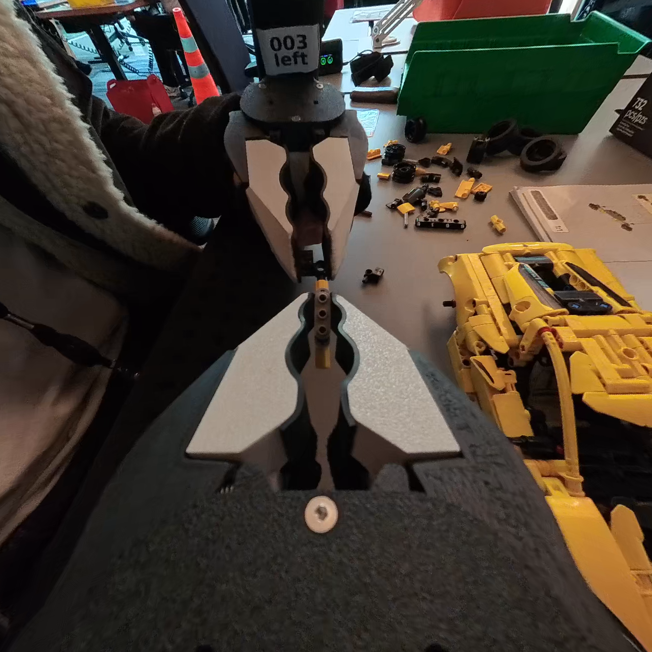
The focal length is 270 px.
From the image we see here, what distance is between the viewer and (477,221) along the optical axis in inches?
12.51

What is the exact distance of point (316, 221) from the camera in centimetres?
21.8

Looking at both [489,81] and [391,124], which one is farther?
[391,124]

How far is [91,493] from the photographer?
6.11 inches

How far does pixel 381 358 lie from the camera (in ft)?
0.30

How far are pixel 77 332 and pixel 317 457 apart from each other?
22.5 cm

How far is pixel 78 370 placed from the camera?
9.00 inches

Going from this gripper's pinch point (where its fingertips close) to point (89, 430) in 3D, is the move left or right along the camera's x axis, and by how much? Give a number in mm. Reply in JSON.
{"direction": "left", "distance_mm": 196}

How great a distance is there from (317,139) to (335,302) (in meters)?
0.13

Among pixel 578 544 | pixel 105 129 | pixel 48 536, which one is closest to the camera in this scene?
pixel 578 544

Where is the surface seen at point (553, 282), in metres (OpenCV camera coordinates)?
(0.166, -0.032, 0.200)

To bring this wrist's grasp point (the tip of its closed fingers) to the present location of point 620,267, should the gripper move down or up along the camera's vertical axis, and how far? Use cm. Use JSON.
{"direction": "up", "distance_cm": 3.9}

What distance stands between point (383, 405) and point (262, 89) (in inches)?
9.01

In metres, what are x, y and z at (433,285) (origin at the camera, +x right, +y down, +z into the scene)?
(0.104, -0.039, 0.265)

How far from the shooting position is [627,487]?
0.13 m

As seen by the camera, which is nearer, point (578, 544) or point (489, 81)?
point (578, 544)

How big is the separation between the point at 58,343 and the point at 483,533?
0.28 metres

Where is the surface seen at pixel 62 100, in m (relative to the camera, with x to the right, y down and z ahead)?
(-0.165, -0.141, 0.171)

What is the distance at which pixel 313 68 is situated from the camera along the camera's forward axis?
0.20 meters

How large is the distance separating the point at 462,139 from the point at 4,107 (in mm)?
525

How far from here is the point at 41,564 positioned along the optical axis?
0.14m

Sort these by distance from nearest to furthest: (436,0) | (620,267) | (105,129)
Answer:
1. (620,267)
2. (105,129)
3. (436,0)

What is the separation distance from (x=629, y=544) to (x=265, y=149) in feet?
0.88

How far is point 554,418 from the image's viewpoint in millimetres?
170

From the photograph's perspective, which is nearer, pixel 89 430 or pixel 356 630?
pixel 356 630

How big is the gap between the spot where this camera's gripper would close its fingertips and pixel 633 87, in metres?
0.80

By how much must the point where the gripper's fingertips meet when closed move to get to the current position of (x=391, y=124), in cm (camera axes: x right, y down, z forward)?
(11.8, -34.6, 33.9)
